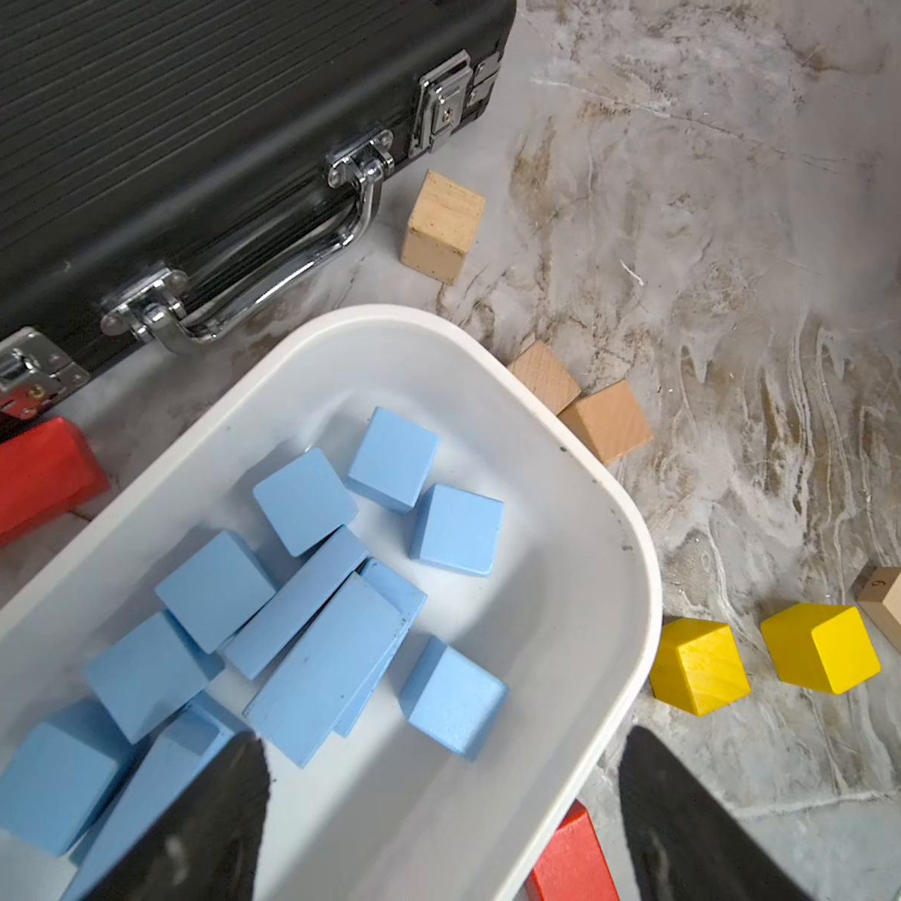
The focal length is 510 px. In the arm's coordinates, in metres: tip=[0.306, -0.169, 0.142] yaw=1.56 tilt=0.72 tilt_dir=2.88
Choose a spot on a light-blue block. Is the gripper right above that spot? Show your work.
Light-blue block: pixel (305, 498)
Going straight down, the gripper lands at: (387, 666)
Offset right in the picture ≈ -0.034 m
Offset up in the picture ≈ 0.059 m
Picture right, in the arm's axes = (cos(yaw), sin(yaw)) = (cos(1.56), sin(1.56)) = (0.011, 1.000)
Picture up, in the arm's axes = (-sin(yaw), cos(yaw)) = (-1.000, 0.011)
Move = offset right × picture right + offset up × picture up = -0.034 × (0.011, 1.000) + 0.059 × (-1.000, 0.011) = (-0.059, -0.033) m
New position = tip + move = (0.306, -0.169) + (-0.059, -0.033) = (0.247, -0.202) m
Distance to move = √((-0.059)² + (-0.033)²) = 0.068 m
Lined up (within 0.02 m)? 0.068 ≥ 0.02, so no
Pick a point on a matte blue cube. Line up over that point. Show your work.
Matte blue cube: pixel (460, 517)
Going straight down, the gripper lands at: (387, 666)
Offset right in the picture ≈ 0.027 m
Offset up in the picture ≈ 0.054 m
Picture right, in the arm's axes = (cos(yaw), sin(yaw)) = (cos(1.56), sin(1.56)) = (0.011, 1.000)
Picture up, in the arm's axes = (-sin(yaw), cos(yaw)) = (-1.000, 0.011)
Move = offset right × picture right + offset up × picture up = 0.027 × (0.011, 1.000) + 0.054 × (-1.000, 0.011) = (-0.054, 0.028) m
New position = tip + move = (0.306, -0.169) + (-0.054, 0.028) = (0.252, -0.141) m
Distance to move = √((-0.054)² + 0.028²) = 0.061 m
Already lined up (within 0.02 m)? 0.061 ≥ 0.02, so no
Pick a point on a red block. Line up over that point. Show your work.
Red block: pixel (34, 477)
Going straight down, the gripper lands at: (387, 666)
Offset right in the picture ≈ -0.133 m
Offset up in the picture ≈ 0.067 m
Picture right, in the arm's axes = (cos(yaw), sin(yaw)) = (cos(1.56), sin(1.56)) = (0.011, 1.000)
Picture up, in the arm's axes = (-sin(yaw), cos(yaw)) = (-1.000, 0.011)
Move = offset right × picture right + offset up × picture up = -0.133 × (0.011, 1.000) + 0.067 × (-1.000, 0.011) = (-0.068, -0.132) m
New position = tip + move = (0.306, -0.169) + (-0.068, -0.132) = (0.238, -0.301) m
Distance to move = √((-0.068)² + (-0.132)²) = 0.148 m
Already lined up (within 0.02 m)? 0.148 ≥ 0.02, so no
